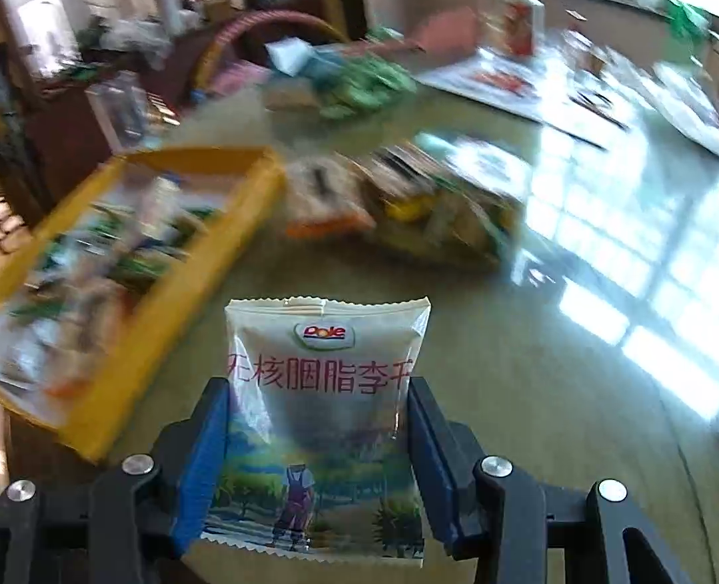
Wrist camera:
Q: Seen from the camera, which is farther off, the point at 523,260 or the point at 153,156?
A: The point at 153,156
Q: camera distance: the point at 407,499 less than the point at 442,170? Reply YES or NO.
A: YES
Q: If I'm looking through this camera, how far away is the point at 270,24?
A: 1.335 m
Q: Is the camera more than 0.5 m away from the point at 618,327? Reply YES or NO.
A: NO
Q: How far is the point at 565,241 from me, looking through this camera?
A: 0.333 m
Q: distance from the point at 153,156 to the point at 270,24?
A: 1.289 m
